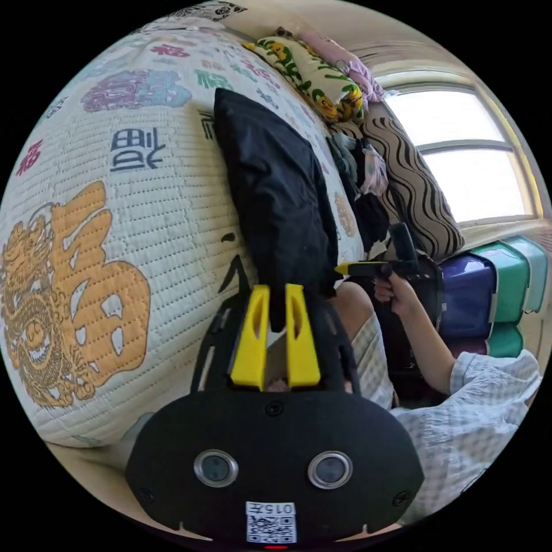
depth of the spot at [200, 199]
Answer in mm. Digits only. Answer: 153
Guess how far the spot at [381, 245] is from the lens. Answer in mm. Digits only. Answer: 779
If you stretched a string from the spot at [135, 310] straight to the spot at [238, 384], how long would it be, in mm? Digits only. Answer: 109
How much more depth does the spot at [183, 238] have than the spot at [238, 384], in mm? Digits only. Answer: 78
